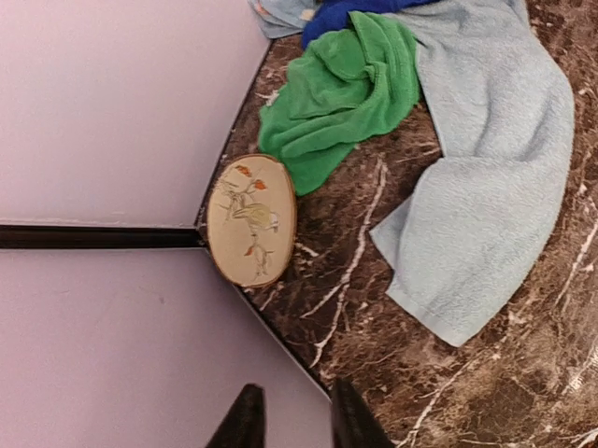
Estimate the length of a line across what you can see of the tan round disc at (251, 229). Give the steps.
Real span ≈ 19.1 cm
Edge pixels: (251, 155), (251, 286)
Apparent span = 286 - 155 = 131 px
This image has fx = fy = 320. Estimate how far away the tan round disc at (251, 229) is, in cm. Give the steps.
Distance from the camera = focal length × real span / apparent span = 320 × 19.1 / 131 = 46.7 cm
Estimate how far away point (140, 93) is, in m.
0.430
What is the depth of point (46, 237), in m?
0.425
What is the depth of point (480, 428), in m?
0.250
